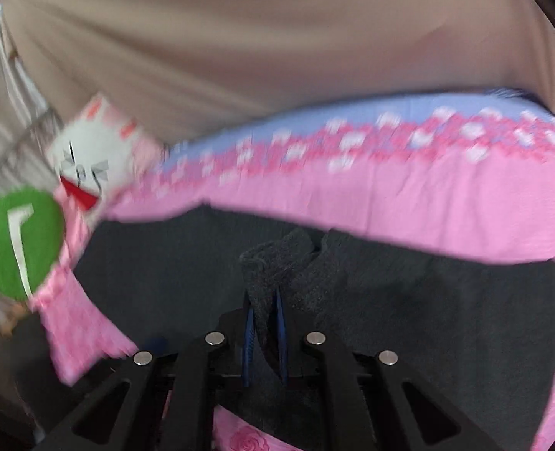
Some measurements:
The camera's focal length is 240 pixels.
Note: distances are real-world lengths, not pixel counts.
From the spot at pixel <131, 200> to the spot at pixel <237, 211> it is 0.425 m.
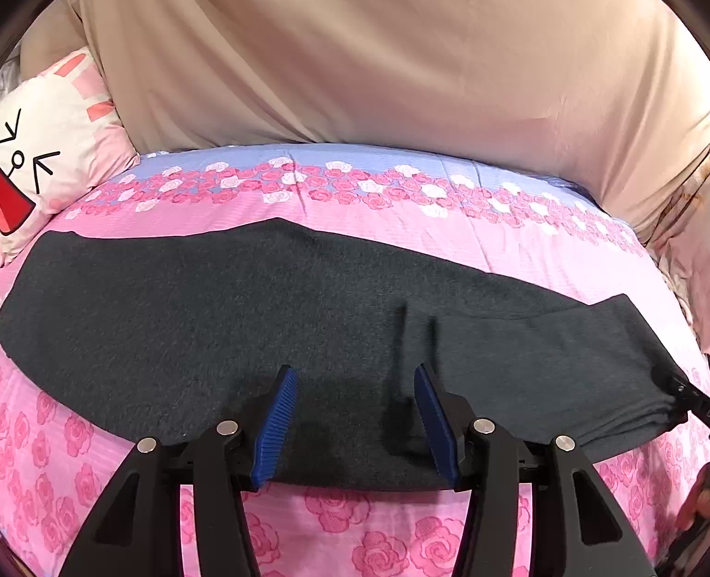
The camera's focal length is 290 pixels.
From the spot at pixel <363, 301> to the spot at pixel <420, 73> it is 0.336 m.
